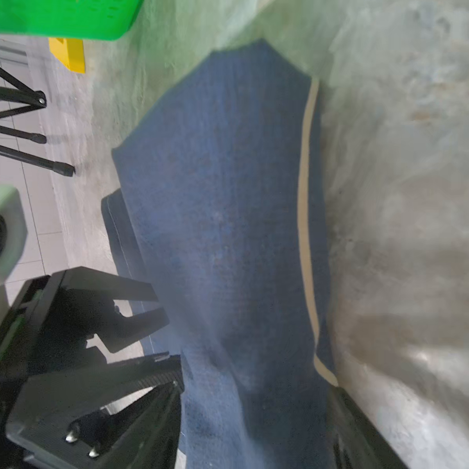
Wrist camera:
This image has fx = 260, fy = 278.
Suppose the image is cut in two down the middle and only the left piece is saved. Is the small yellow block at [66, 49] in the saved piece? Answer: Yes.
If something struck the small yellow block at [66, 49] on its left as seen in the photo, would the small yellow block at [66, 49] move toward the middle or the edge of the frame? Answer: The middle.
